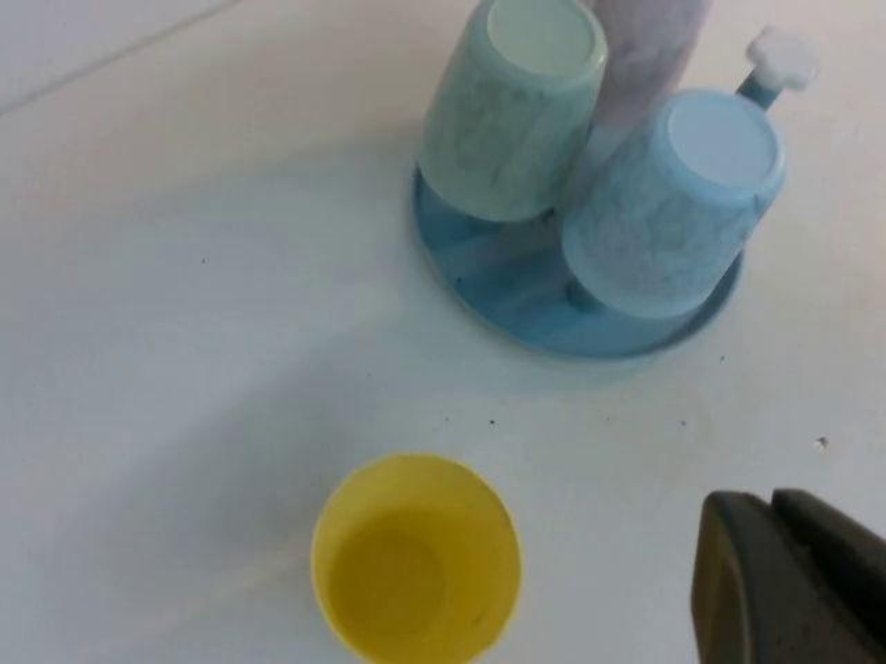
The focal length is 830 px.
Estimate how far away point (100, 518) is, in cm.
40.3
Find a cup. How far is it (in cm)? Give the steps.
Pixel: (512, 107)
Edge pixels: (443, 76), (588, 133)
Size in the image = sqrt((588 - 443)^2 + (133 - 76)^2) = 156 px
True size ≈ 7.4 cm
Distance from the camera = focal length * true size / size in the image = 830 * 7.4 / 156 = 39.4 cm
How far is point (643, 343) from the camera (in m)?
0.455
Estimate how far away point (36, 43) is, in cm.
48.7
